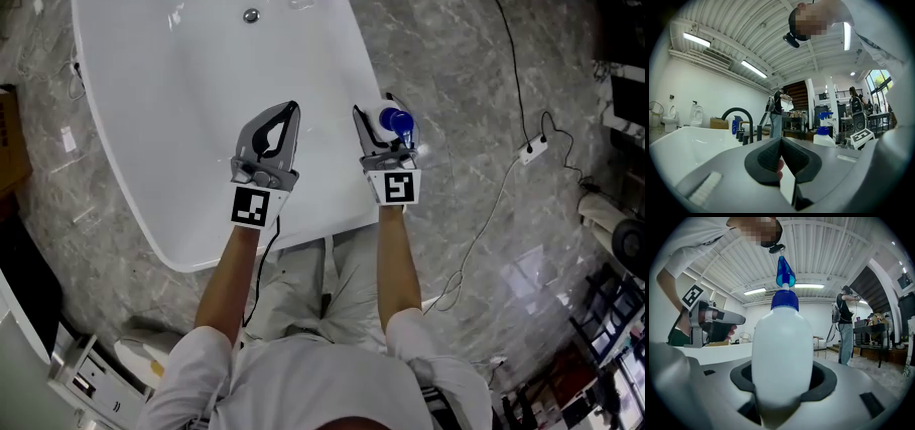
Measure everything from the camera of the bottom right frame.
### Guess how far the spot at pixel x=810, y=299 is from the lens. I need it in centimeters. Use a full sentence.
Along the camera's viewing axis, the spot at pixel x=810, y=299 is 292.8 cm out.

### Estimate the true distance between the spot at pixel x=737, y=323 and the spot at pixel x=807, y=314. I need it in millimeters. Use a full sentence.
As the crow flies, the spot at pixel x=737, y=323 to the spot at pixel x=807, y=314 is 3491 mm.

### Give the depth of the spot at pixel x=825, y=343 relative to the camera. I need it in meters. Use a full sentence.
Measured from the camera, the spot at pixel x=825, y=343 is 2.243 m away.

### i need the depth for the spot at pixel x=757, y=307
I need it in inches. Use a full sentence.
The estimated depth of the spot at pixel x=757, y=307 from the camera is 153.1 in.

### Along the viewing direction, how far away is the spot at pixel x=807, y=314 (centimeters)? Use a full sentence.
From the viewpoint of this photo, the spot at pixel x=807, y=314 is 327.5 cm away.

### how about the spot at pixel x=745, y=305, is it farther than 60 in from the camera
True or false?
True

